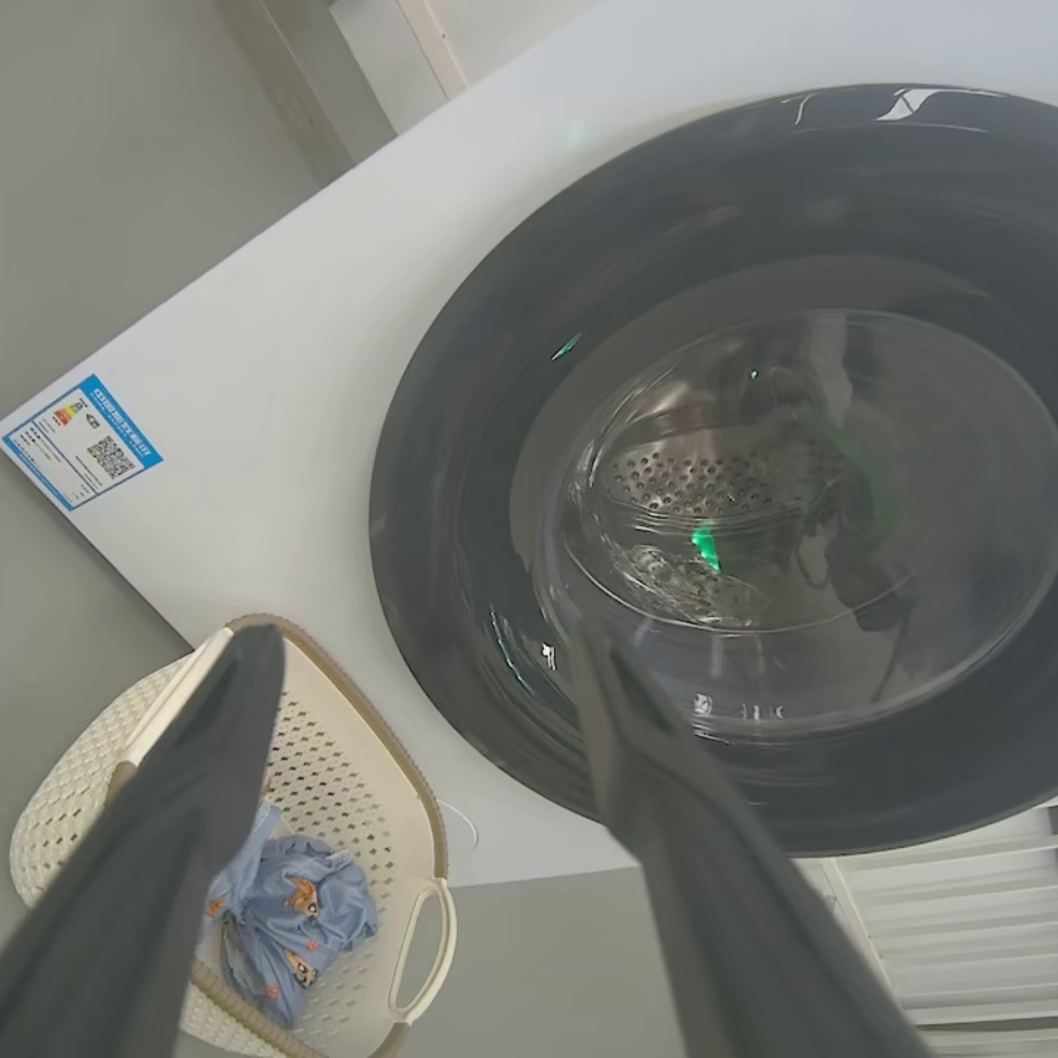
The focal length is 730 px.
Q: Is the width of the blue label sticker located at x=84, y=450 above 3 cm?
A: yes
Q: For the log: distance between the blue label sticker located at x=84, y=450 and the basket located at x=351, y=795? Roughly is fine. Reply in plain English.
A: I get 34 cm.
